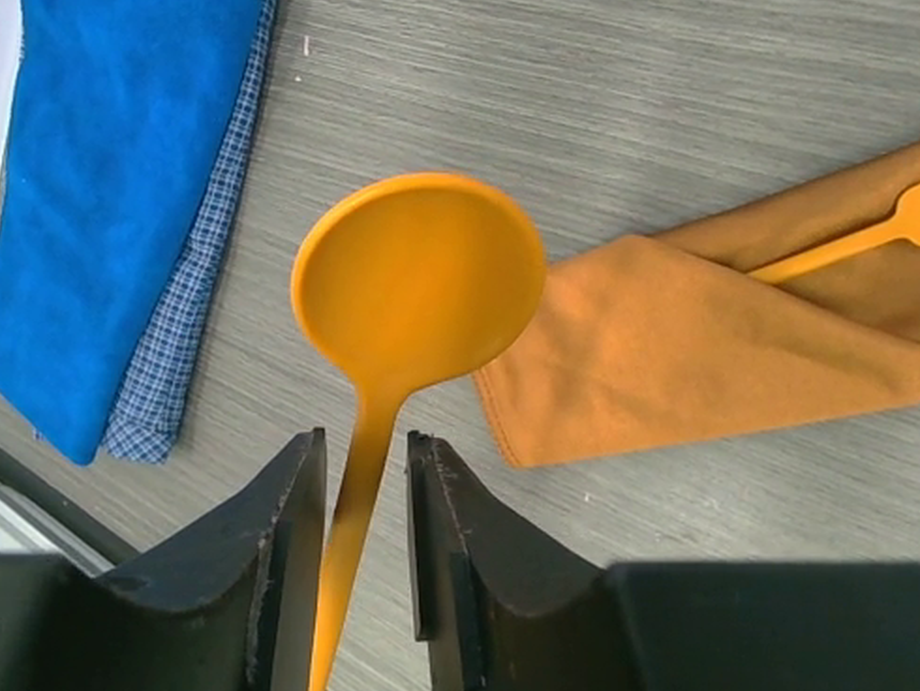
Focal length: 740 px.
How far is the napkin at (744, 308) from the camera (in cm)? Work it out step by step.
Real size ≈ 8.7 cm
Endpoints: (714, 216), (783, 427)
Size in pixels = √((783 - 714)² + (427 - 216)²) = 222 px
Distance from the camera = focal length × real size / size in pixels = 740 × 8.7 / 222 = 29.0 cm
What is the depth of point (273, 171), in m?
0.411
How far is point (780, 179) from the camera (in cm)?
28.9
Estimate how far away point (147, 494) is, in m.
0.478
